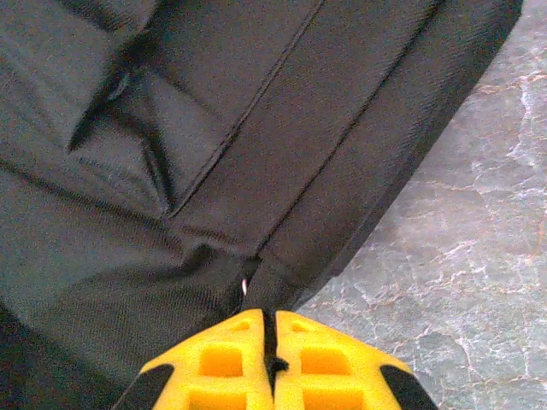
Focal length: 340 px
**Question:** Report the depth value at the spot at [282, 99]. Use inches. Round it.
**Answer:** Close to 6 in.

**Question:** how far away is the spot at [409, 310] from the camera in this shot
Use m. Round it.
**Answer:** Approximately 0.18 m.

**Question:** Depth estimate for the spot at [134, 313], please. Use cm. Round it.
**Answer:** Close to 15 cm.

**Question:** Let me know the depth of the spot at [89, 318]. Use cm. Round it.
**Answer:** The camera is 16 cm from the spot at [89, 318].

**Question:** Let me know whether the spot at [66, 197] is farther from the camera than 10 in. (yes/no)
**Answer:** No

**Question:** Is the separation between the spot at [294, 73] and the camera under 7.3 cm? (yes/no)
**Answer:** No

